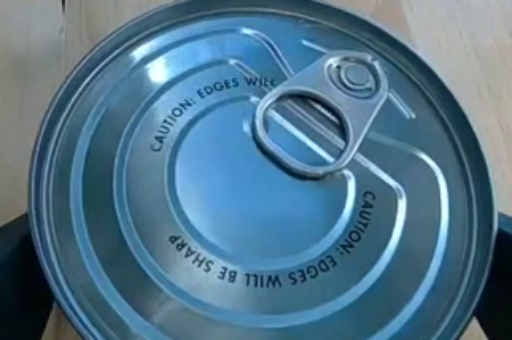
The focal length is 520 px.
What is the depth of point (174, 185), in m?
0.09
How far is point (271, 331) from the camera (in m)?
0.08
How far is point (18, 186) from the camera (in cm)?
17.2
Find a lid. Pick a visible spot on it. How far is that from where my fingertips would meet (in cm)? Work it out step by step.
Where the fingertips would meet: at (263, 226), depth: about 10.9 cm
Lid: at (263, 204), depth: about 9.2 cm
Ahead = object depth - fingertip depth = 9.2 - 10.9 = -1.7 cm
Right of the fingertips: about -0.2 cm
Down from the fingertips: about -0.7 cm
Total distance = sqrt(ahead^2 + right^2 + down^2) = sqrt((-1.7)^2 + (-0.2)^2 + (-0.7)^2) = 1.8 cm
